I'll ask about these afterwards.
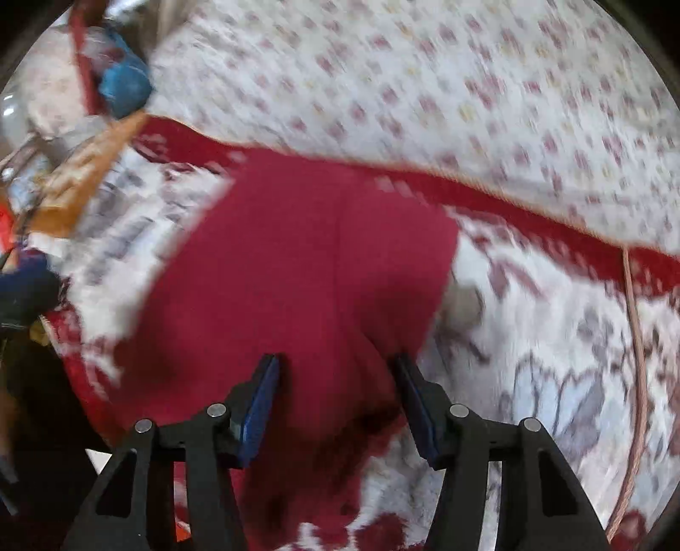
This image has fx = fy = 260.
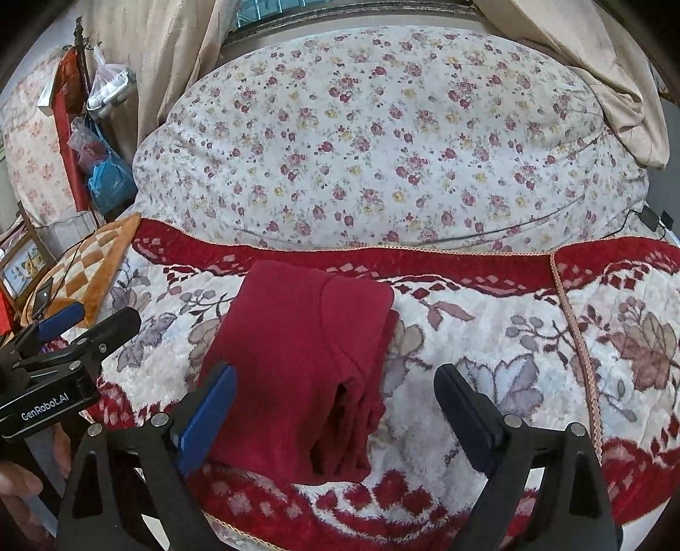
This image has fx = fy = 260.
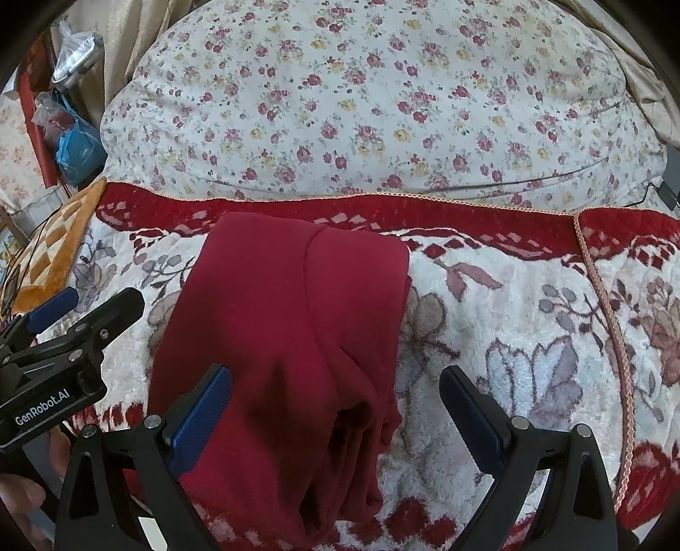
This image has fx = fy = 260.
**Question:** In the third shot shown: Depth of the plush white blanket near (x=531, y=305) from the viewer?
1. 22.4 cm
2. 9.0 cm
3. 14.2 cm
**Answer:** 1.

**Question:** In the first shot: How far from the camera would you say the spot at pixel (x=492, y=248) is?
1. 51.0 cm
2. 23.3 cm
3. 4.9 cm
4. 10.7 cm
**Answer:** 2.

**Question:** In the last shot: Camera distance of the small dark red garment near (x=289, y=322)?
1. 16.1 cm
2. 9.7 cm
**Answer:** 1.

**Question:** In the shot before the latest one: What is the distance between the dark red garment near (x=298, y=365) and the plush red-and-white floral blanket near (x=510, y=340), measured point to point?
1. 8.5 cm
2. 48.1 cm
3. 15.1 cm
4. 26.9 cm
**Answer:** 4.

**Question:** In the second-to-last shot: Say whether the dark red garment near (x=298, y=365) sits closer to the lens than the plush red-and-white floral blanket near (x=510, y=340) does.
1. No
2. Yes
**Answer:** 2.

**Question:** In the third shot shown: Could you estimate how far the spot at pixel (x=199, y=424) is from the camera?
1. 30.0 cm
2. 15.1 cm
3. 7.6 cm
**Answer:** 3.

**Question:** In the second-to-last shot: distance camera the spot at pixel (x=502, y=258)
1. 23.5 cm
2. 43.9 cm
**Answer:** 2.

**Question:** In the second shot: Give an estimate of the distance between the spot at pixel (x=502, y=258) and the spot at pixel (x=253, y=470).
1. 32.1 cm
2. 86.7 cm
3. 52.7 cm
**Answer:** 3.

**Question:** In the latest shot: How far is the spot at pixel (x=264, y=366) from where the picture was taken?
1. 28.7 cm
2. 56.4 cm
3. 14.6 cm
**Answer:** 3.

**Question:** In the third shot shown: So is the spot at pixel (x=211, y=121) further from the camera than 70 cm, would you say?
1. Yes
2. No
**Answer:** 2.

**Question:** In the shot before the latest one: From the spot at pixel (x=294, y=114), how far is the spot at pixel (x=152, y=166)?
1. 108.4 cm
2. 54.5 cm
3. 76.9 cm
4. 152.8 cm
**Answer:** 2.

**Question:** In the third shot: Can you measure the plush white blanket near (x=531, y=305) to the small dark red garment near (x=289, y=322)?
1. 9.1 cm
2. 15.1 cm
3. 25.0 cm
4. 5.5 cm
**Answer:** 3.

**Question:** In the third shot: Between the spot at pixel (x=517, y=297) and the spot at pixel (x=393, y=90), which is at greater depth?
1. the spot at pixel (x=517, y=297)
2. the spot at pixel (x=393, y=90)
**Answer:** 2.

